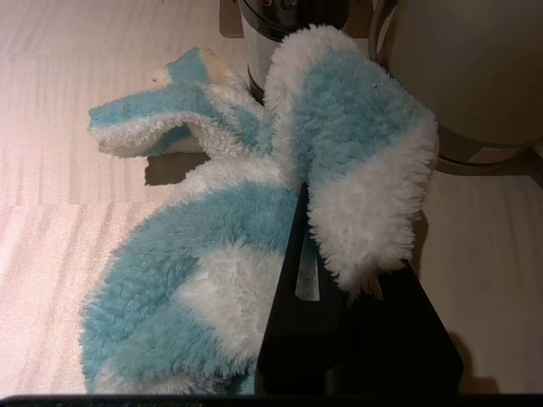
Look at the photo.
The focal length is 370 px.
distant one of the point at (13, 154), the kettle at pixel (511, 68)	The point at (13, 154).
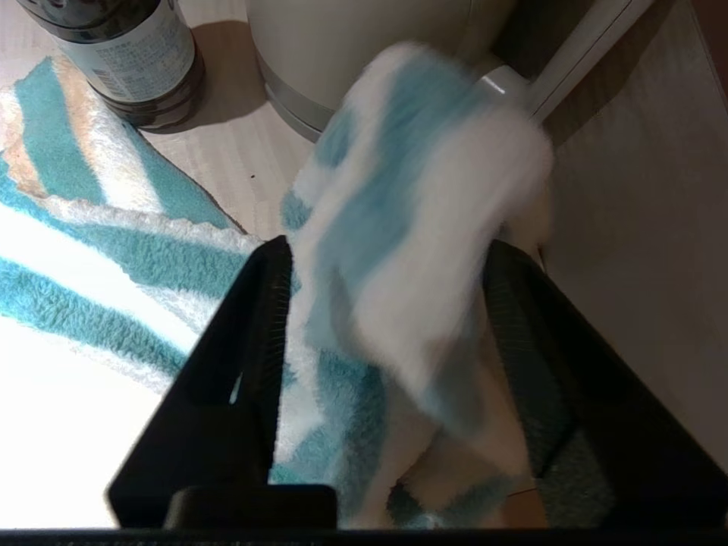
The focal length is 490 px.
distant one of the point at (560, 76), the point at (173, 104)	The point at (173, 104).
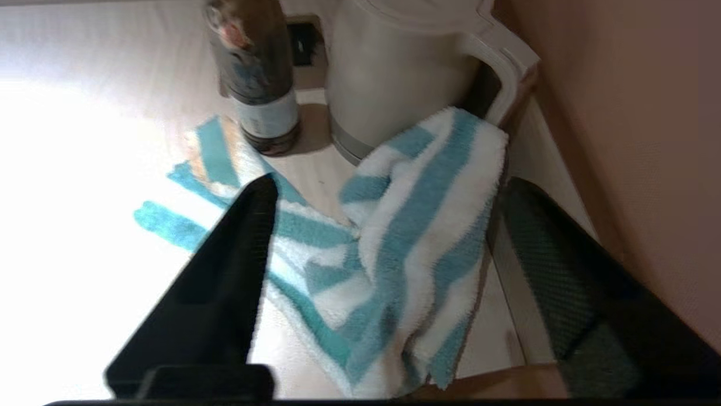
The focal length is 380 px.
distant one of the point at (224, 114), the point at (348, 346)	The point at (224, 114).
